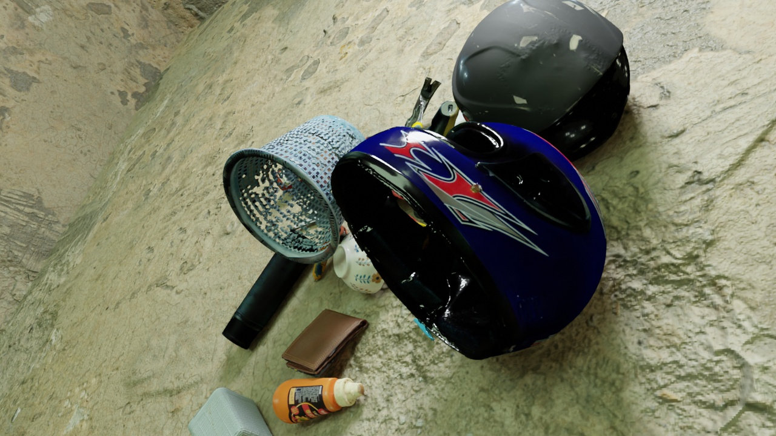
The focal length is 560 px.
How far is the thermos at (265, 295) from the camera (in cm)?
110.1
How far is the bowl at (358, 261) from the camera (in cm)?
93.1
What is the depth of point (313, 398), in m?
0.813
